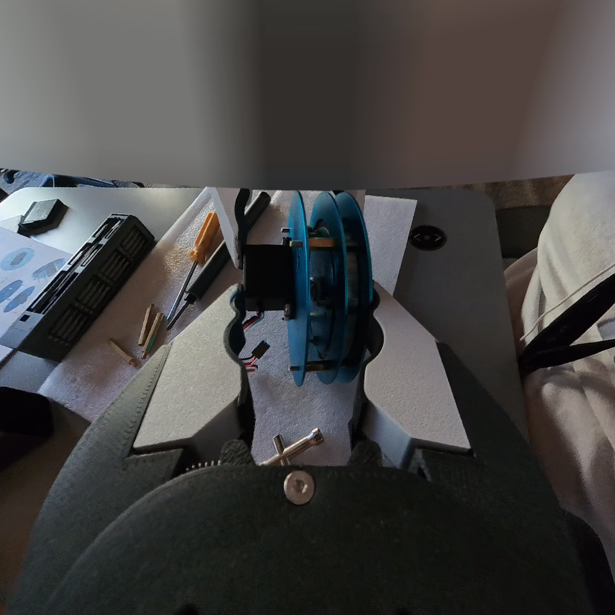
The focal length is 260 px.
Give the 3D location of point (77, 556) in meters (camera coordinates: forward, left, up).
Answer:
(0.045, 0.040, -0.043)

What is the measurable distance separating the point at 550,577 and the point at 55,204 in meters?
0.592

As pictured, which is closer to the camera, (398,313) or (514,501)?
(514,501)

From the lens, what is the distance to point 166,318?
257 millimetres

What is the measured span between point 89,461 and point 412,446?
74mm

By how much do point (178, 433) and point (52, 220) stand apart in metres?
0.506

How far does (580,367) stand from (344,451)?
159mm

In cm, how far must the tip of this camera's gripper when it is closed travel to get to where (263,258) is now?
3.0

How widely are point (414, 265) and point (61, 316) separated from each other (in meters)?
0.337

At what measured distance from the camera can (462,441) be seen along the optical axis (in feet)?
0.201

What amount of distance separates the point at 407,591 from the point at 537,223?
0.457 meters

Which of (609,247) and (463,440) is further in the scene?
(609,247)

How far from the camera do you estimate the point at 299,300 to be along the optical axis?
0.439 ft

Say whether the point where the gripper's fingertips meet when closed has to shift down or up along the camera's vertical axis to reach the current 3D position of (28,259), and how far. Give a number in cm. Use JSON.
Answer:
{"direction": "up", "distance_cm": 4.9}

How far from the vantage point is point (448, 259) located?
0.243 m

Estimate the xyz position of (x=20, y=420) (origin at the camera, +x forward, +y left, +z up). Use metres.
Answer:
(0.199, 0.221, -0.087)

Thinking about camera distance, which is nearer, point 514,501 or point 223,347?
point 514,501

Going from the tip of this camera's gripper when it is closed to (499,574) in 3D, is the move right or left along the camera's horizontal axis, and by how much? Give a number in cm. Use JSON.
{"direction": "right", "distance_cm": 3.0}

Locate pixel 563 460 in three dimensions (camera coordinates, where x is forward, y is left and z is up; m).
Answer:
(0.161, -0.160, -0.096)

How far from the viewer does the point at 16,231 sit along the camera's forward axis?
1.233 feet

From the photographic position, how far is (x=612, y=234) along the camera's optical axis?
0.160 metres

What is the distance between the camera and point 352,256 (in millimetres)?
121

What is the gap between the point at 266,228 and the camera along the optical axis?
300mm

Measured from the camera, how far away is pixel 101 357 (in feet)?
0.800

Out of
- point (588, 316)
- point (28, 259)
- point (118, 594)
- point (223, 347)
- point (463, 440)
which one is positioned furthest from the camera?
point (28, 259)

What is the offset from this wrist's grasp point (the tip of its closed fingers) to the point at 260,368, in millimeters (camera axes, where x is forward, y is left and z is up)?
(60, 38, -65)

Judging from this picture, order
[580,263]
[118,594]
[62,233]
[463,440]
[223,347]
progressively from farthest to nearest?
1. [62,233]
2. [580,263]
3. [223,347]
4. [463,440]
5. [118,594]
